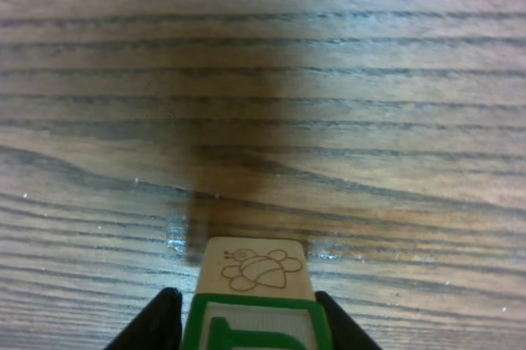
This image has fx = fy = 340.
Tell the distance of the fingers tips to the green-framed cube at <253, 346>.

2.9 centimetres.

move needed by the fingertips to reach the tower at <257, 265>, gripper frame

Right by 0.1 centimetres, then up by 1.3 centimetres, then forward by 0.2 centimetres.

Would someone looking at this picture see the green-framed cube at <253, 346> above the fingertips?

No.

